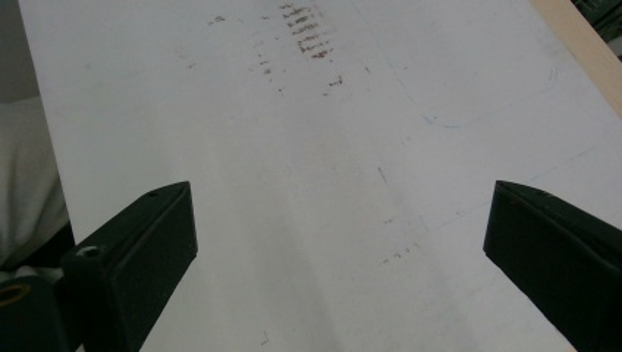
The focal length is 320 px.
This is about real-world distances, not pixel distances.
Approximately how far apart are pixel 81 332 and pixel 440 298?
24.5 cm

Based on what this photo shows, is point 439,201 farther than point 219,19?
No

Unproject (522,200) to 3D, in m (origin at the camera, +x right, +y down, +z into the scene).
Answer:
(0.055, 0.006, 0.081)

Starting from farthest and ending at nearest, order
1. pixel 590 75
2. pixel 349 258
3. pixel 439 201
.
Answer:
pixel 590 75 > pixel 439 201 > pixel 349 258

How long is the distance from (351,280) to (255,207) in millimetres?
93

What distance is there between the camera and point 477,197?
10.94 inches

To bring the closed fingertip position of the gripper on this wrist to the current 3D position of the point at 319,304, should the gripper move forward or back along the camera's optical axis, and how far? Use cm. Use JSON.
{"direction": "forward", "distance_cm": 12.3}

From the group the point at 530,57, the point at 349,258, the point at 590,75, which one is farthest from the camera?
the point at 590,75

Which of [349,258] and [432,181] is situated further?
[432,181]

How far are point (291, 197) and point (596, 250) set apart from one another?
0.682 ft

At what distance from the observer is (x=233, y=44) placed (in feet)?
0.975

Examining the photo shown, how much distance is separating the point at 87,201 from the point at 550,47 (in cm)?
47.3

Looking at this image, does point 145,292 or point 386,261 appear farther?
point 386,261

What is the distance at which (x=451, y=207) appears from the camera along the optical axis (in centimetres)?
27.2

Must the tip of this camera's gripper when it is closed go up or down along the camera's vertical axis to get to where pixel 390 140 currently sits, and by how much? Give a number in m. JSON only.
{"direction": "up", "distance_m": 0.041}

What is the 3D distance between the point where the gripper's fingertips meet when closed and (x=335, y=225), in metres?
0.147

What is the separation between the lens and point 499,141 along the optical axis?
0.980 feet

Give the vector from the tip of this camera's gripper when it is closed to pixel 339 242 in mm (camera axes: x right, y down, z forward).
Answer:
(15, 44, 139)

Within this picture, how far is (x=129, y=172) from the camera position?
0.250 m

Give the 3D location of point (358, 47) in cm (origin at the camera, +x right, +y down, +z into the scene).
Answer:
(4.8, -12.7, 31.3)

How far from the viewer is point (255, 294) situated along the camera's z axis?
233mm

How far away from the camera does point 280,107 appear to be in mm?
282

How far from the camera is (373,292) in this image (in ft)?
0.795

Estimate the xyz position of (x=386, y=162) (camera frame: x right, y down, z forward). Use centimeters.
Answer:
(6.7, -1.3, 27.8)

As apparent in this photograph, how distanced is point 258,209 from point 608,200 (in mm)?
319

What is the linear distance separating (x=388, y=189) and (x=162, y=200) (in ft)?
0.706

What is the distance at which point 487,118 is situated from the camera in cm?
30.5
